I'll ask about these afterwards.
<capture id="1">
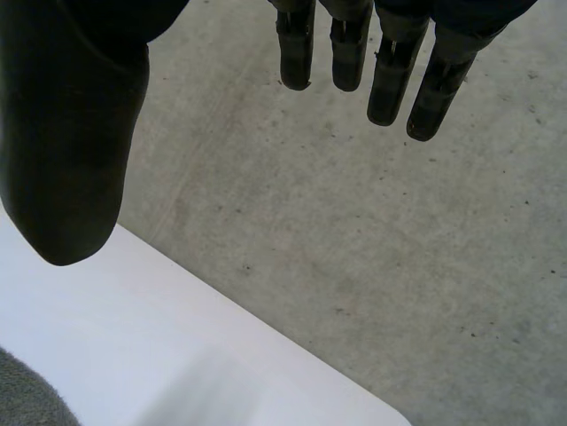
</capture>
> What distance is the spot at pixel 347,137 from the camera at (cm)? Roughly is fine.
66 centimeters.
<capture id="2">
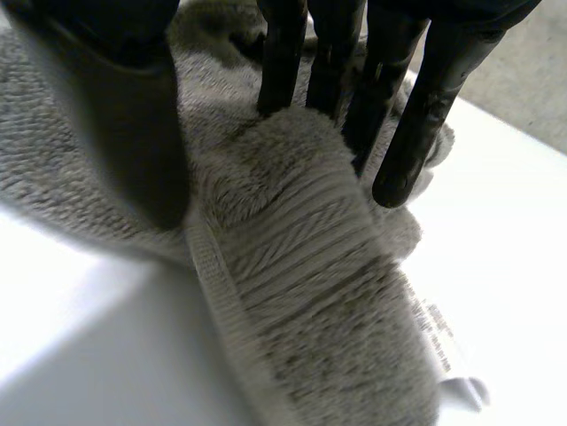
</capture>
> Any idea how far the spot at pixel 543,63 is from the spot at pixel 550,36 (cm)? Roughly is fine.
4 centimeters.
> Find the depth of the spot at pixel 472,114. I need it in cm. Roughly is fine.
58 centimeters.
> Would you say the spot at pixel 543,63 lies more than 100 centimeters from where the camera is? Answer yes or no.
No.
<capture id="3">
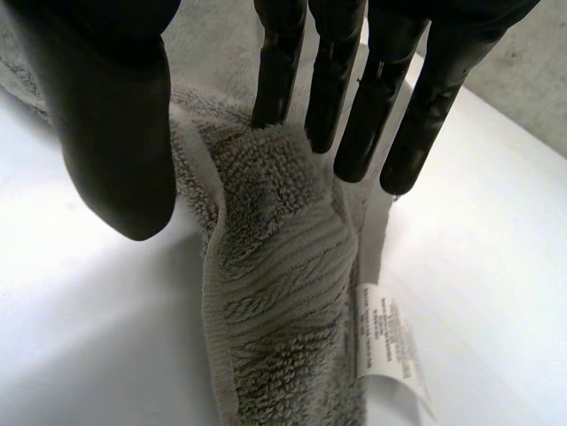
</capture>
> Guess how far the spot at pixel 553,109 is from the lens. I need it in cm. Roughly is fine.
56 centimeters.
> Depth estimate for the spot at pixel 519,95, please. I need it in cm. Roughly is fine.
58 centimeters.
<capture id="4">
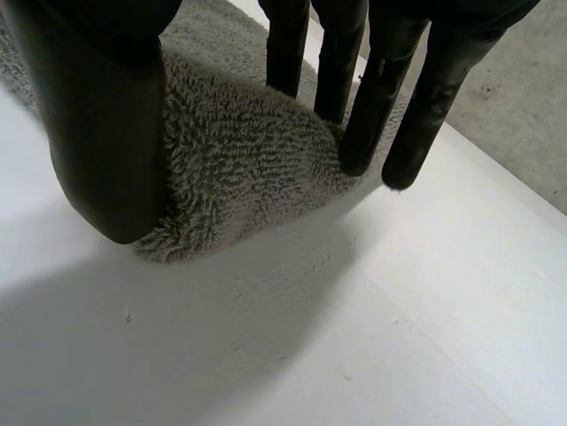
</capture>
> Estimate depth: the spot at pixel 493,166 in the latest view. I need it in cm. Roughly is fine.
55 centimeters.
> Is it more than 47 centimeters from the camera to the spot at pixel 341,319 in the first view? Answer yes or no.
Yes.
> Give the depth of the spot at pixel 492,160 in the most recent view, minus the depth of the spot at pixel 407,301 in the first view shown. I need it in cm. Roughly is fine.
-10 centimeters.
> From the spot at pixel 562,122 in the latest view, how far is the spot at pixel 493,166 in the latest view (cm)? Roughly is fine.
11 centimeters.
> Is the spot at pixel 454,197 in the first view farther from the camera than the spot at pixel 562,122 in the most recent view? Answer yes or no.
Yes.
